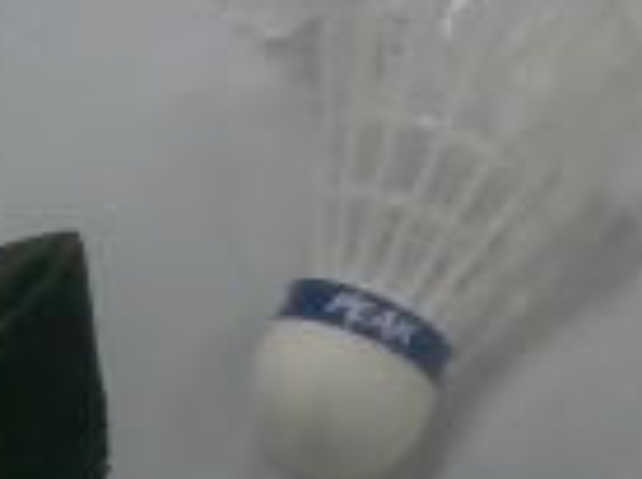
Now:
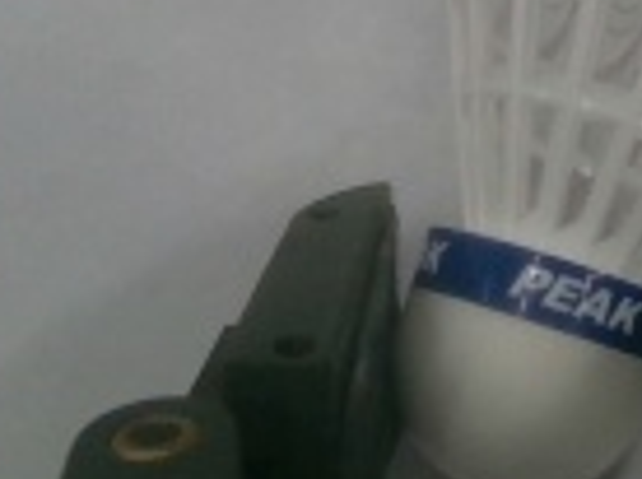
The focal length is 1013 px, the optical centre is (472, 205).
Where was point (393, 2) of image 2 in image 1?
[295, 191]
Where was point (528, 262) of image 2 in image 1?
[342, 292]
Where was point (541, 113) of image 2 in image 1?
[359, 205]
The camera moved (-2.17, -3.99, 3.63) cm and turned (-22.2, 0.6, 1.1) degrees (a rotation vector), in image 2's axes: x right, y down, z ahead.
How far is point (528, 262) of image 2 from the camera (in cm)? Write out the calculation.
Match in image 1: (342, 292)
Lens distortion: small
Corrected for the turn = (342, 292) rotated by (22.2, -0.6, -1.1) degrees = (323, -108)
Parallax in y = -108 - 262 = -370 px
Pixels from centre = -108 - 205 = -313 px
Depth = (focal length · move down - pixels from centre · move ahead) / parallax = (1013 · (-3.99) - (-313) · 3.63) / (-370) = (-4041.87 - (-1136.19)) / (-370) = -2905.68 / (-370) = 7.9 cm
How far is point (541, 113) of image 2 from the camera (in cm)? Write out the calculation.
Match in image 1: (359, 205)
Lens distortion: small
Corrected for the turn = (359, 205) rotated by (22.2, -0.6, -1.1) degrees = (335, -206)
Parallax in y = -206 - 113 = -319 px
Pixels from centre = -206 - 205 = -411 px
Depth = (focal length · move down - pixels from centre · move ahead) / parallax = (1013 · (-3.99) - (-411) · 3.63) / (-319) = (-4041.87 - (-1491.93)) / (-319) = -2549.94 / (-319) = 8.0 cm
